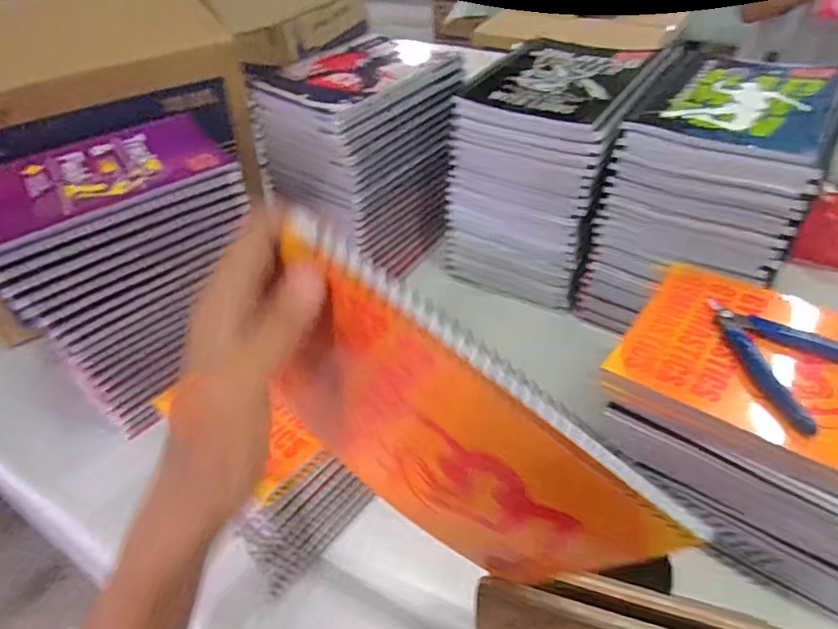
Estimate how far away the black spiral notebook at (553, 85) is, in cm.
58.1
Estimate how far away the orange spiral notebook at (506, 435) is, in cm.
26.9
